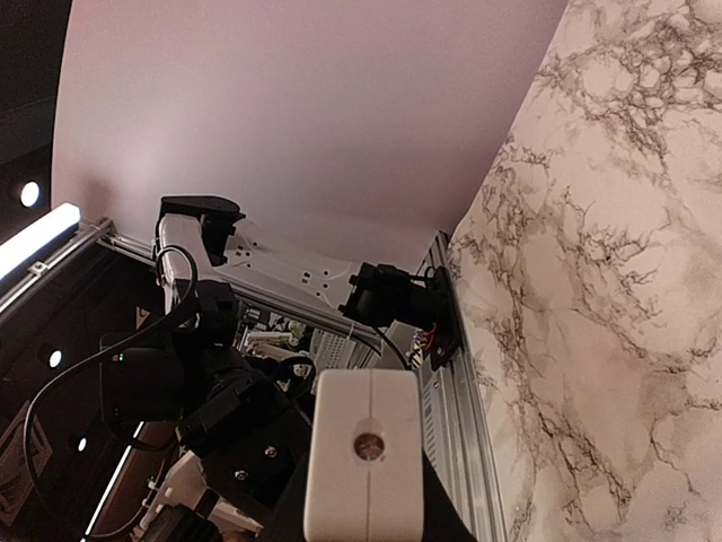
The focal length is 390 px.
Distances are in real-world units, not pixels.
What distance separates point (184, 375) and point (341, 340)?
83.1cm

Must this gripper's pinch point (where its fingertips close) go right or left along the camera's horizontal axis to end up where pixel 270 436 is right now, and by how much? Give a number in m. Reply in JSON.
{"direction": "left", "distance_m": 0.047}

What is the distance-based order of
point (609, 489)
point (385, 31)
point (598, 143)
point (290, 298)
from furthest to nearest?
1. point (290, 298)
2. point (385, 31)
3. point (598, 143)
4. point (609, 489)

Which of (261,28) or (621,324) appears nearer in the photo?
(621,324)

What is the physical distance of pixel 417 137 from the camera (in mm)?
654

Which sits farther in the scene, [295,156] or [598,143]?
[295,156]

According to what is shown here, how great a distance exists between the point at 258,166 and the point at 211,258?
0.253 metres

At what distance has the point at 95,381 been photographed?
331.5 cm

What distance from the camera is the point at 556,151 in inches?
15.75

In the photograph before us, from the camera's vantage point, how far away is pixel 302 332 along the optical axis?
4.570 ft

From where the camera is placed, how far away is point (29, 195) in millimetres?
1710

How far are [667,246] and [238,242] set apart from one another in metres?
0.498

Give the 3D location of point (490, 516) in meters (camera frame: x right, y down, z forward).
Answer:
(0.122, 0.219, 0.281)

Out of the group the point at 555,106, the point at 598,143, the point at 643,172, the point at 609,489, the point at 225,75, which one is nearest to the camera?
the point at 609,489

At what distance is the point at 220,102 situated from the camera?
25.57 inches

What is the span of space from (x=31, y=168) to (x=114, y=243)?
194.9 centimetres

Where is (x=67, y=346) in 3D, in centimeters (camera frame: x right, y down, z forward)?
(-256.6, 70.0, 280.7)

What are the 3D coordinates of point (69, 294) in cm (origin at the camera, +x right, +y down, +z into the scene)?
(-250.7, 23.0, 281.9)

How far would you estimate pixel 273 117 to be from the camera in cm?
66.0

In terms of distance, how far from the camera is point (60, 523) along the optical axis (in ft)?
8.141

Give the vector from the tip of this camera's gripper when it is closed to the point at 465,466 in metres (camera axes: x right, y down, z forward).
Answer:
(0.116, 0.155, 0.264)

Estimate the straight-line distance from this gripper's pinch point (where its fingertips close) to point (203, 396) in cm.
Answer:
18.9

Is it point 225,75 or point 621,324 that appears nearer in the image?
point 621,324

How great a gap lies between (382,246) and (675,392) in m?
0.636

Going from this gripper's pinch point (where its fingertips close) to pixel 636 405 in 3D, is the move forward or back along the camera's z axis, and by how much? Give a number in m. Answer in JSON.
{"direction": "forward", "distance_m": 0.099}

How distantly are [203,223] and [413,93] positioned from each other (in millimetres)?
403

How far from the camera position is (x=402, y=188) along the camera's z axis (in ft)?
2.319
